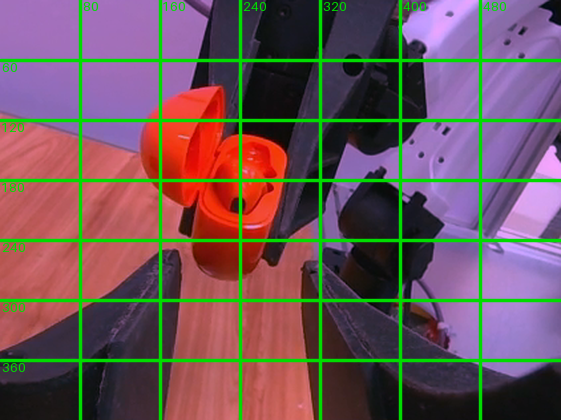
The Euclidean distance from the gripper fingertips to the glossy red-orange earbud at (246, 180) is 3.0 cm.
